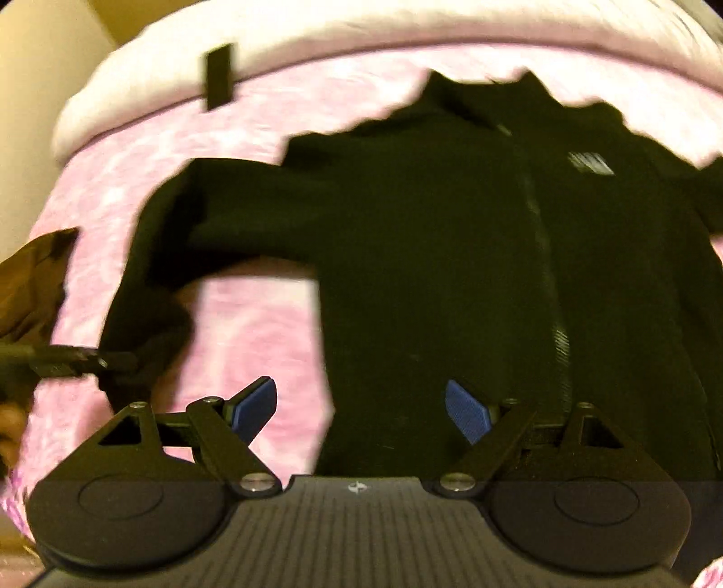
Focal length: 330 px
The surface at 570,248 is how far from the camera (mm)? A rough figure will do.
233
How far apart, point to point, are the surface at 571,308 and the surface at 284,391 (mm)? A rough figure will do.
228
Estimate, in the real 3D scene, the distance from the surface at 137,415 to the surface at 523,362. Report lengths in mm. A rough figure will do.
223
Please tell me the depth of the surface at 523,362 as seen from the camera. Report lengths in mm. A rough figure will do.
212
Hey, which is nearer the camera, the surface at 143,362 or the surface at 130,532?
surface at 130,532
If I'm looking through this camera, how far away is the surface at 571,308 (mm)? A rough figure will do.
218
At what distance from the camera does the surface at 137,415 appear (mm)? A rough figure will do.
76
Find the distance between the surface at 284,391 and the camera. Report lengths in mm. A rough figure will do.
250
